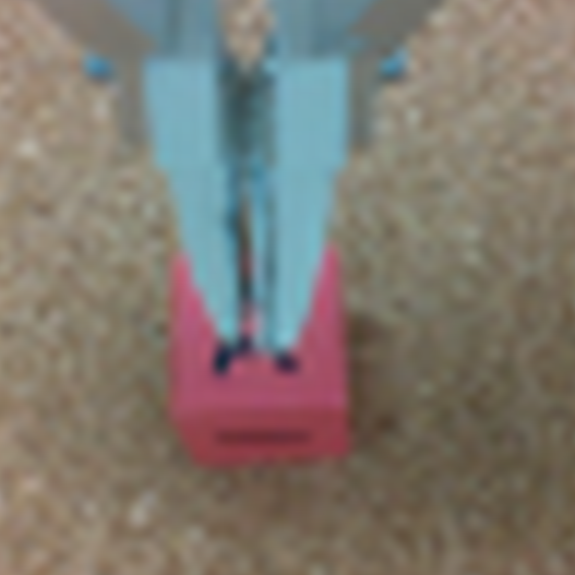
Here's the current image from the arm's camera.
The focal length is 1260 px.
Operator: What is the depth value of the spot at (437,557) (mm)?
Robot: ~264 millimetres.
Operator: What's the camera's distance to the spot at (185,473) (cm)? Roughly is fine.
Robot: ~28 centimetres.
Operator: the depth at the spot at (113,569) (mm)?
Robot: ~269 millimetres.
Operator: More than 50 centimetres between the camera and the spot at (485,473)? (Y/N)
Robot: N.
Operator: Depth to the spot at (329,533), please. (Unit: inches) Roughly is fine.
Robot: ~11 inches.
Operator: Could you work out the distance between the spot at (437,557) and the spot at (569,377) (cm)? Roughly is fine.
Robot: ~5 centimetres.
